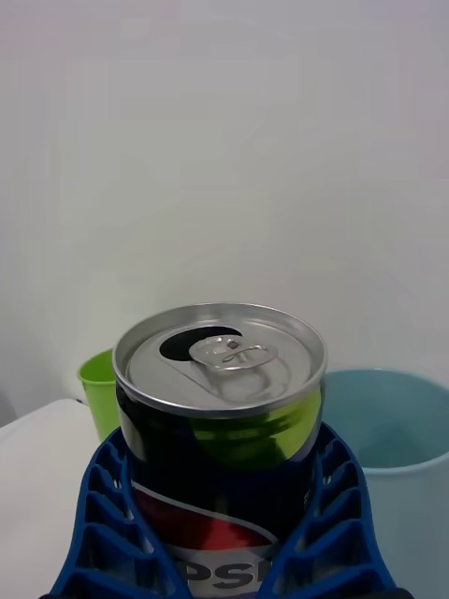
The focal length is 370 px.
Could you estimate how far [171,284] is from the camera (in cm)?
57.9

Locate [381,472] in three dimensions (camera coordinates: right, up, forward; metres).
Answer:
(0.109, -0.115, 0.247)

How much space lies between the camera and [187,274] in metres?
0.552

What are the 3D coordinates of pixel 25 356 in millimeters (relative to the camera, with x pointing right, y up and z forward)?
(-526, -145, 987)

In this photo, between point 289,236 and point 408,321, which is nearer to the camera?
point 408,321

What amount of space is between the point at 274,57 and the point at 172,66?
0.488ft

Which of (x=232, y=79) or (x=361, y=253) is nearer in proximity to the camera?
(x=361, y=253)

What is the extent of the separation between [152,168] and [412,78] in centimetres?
34.3

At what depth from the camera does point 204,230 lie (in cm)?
50.8

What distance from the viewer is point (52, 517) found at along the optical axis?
0.566 m

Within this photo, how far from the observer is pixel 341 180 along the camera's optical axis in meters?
0.377

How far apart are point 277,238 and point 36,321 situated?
690 mm

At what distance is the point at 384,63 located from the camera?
33.4 cm

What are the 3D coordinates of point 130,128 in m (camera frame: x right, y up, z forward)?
(-0.133, 0.257, 0.540)

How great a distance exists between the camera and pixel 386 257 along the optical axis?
37.0 cm

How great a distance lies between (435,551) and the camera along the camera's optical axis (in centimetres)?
27.1

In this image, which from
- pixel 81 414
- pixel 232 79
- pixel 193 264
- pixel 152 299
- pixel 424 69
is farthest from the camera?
pixel 81 414

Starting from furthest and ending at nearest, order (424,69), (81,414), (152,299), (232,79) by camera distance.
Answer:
1. (81,414)
2. (152,299)
3. (232,79)
4. (424,69)

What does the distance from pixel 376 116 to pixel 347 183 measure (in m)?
0.065

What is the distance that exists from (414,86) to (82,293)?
63.5cm

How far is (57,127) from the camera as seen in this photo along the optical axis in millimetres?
634

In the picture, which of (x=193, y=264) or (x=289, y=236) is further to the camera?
(x=193, y=264)

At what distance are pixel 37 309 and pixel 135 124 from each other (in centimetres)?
52.9
